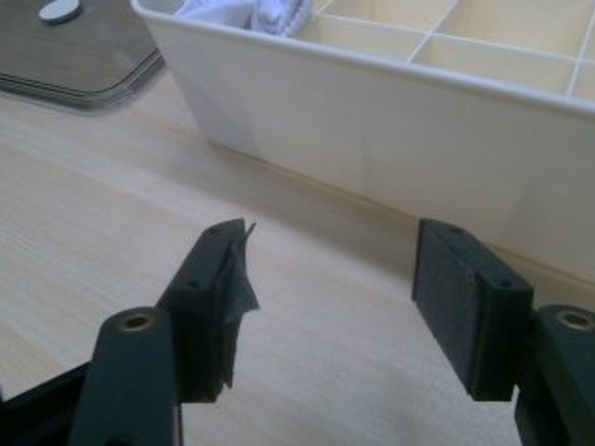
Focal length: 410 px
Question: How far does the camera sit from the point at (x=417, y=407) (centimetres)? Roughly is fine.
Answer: ~13 centimetres

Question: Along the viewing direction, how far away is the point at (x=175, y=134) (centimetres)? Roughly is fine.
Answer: ~23 centimetres

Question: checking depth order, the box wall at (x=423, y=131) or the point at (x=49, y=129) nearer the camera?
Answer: the box wall at (x=423, y=131)

